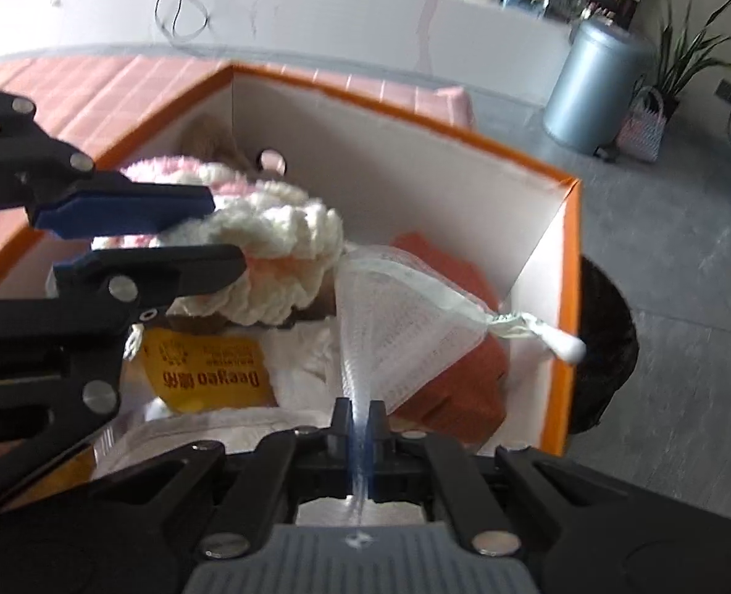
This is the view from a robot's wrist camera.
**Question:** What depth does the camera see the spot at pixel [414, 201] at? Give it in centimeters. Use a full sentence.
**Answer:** In camera coordinates, the spot at pixel [414, 201] has a depth of 27.2 cm.

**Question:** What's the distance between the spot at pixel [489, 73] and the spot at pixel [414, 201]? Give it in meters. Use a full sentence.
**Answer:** A straight line from the spot at pixel [489, 73] to the spot at pixel [414, 201] would be 1.335 m long.

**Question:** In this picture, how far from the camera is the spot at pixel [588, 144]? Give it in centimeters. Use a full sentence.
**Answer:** The camera is separated from the spot at pixel [588, 144] by 127.0 cm.

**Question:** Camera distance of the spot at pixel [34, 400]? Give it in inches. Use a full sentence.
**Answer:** From where the picture was taken, the spot at pixel [34, 400] is about 2.6 in away.

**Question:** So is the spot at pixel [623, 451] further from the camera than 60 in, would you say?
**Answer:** No.

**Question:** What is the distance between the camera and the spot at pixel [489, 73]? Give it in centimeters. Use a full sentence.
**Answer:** The estimated depth of the spot at pixel [489, 73] from the camera is 135.9 cm.

